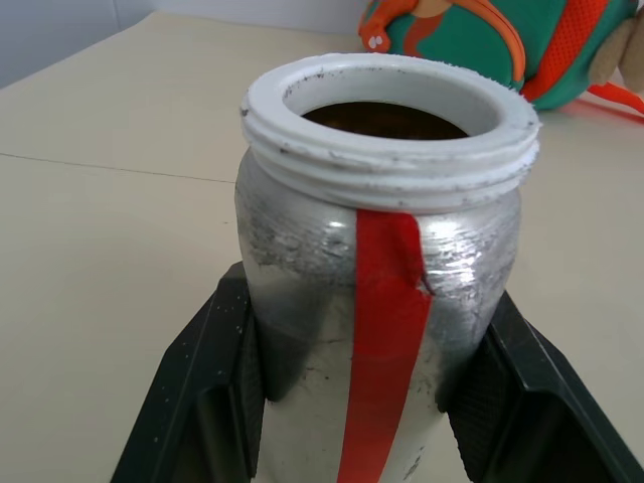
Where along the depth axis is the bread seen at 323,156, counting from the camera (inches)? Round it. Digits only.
no bread in this image

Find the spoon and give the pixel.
not in frame

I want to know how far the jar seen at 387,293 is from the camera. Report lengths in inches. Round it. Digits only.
2

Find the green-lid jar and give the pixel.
not in this picture

